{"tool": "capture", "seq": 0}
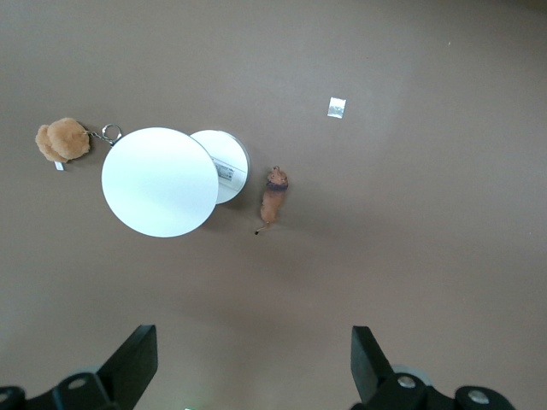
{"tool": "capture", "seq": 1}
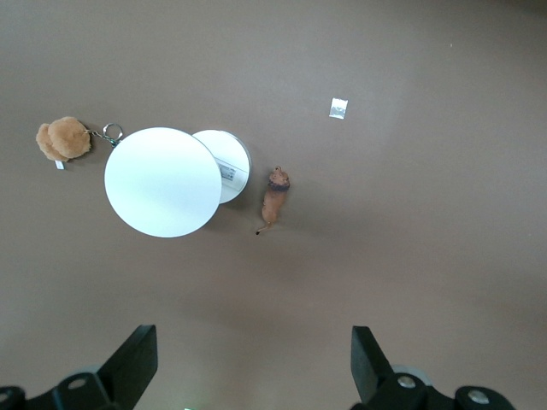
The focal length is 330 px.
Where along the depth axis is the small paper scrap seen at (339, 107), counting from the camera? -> Depth: 52.8 centimetres.
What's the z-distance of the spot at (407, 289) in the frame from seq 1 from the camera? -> Its depth is about 60.0 centimetres.
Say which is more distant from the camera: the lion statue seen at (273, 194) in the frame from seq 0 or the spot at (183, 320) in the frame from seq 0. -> The spot at (183, 320) in the frame from seq 0, by depth.
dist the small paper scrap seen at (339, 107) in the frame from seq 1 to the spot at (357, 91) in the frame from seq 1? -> Close to 3.7 centimetres.
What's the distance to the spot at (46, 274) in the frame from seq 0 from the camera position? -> It's 60.7 centimetres away.
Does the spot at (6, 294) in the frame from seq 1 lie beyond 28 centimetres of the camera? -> yes
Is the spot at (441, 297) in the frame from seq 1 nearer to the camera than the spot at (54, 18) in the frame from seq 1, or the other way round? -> The spot at (54, 18) in the frame from seq 1 is the nearer one.
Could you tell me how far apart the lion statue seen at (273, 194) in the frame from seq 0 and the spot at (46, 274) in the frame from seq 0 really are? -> approx 45.4 centimetres
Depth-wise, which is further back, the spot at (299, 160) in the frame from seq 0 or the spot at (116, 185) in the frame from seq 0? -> The spot at (299, 160) in the frame from seq 0 is more distant.
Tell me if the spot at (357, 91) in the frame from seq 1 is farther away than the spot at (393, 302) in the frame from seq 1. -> no
